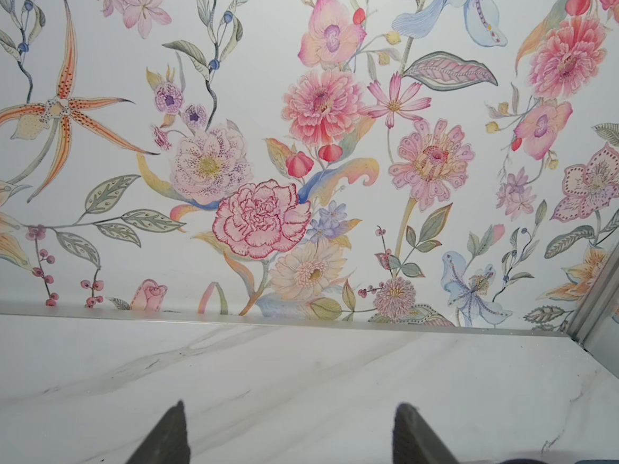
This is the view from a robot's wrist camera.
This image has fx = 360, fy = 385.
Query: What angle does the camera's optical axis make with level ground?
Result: 23°
